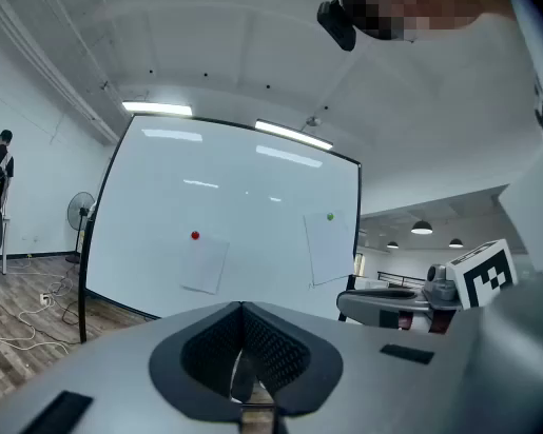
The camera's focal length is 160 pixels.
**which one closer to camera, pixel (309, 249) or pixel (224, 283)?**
pixel (224, 283)

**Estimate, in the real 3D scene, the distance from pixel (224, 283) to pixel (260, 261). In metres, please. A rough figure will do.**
0.16

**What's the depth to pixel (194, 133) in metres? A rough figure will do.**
0.57

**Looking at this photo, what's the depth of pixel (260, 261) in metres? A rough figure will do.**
0.58

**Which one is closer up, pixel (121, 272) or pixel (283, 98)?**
pixel (121, 272)

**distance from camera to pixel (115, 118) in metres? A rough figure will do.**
2.18

